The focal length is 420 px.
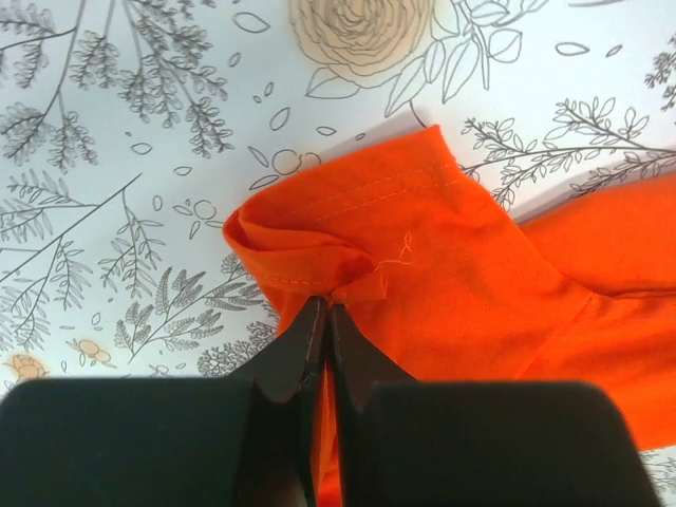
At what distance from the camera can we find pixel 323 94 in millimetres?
126

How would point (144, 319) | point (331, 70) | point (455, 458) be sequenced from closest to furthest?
point (455, 458)
point (331, 70)
point (144, 319)

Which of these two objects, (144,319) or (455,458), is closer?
(455,458)

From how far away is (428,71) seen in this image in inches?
4.70

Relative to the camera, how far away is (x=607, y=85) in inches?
4.60

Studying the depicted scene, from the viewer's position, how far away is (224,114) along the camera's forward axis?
0.432ft

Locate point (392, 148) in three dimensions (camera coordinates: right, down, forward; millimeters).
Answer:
(19, -34, 128)

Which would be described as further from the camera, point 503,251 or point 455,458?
point 503,251

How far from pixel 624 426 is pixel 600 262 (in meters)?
0.122

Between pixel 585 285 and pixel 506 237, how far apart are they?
34 mm

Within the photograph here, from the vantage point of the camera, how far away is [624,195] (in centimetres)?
12.6

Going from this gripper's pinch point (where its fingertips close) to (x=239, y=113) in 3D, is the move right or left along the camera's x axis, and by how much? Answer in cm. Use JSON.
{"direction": "left", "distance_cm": 2.7}

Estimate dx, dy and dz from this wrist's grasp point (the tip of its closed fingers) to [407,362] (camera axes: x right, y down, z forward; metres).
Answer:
(0.031, 0.022, 0.009)

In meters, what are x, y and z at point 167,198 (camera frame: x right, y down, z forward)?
(-0.059, -0.022, 0.150)

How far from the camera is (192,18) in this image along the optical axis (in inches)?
4.62

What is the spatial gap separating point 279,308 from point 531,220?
99 mm

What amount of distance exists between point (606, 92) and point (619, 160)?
23mm

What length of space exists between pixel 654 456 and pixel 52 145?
11.94 inches

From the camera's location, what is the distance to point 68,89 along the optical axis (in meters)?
0.131

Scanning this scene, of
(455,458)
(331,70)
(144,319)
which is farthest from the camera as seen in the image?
(144,319)

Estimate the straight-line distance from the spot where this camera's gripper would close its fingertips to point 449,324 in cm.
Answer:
4.6

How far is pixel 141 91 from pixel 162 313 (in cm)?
9.5

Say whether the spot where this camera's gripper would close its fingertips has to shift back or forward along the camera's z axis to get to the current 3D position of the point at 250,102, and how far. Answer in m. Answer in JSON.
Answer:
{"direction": "back", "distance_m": 0.020}

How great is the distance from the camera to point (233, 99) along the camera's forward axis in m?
0.129

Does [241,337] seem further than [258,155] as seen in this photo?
Yes

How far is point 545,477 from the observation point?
0.095 feet

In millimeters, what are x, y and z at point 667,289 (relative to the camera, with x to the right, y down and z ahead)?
(112, 11, 135)
